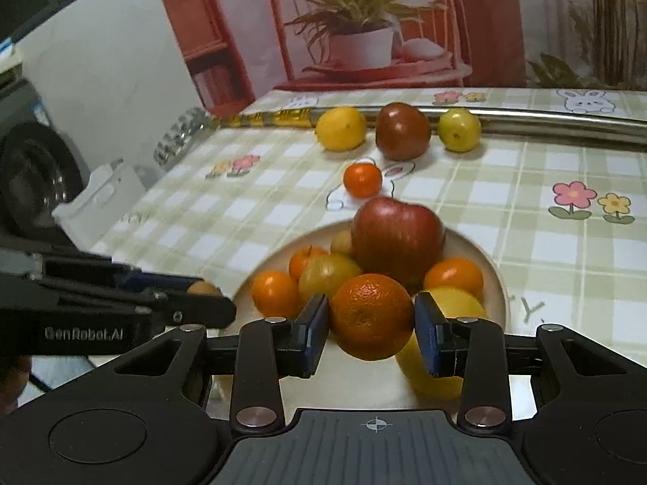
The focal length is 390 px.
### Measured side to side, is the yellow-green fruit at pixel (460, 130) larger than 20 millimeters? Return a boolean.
True

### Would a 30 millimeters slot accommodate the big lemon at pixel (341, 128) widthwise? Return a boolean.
False

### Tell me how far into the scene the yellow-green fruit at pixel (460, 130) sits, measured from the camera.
Around 394 millimeters.

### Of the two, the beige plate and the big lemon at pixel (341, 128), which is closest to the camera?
The beige plate.

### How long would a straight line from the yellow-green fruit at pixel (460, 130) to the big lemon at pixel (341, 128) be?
Around 137 millimeters.

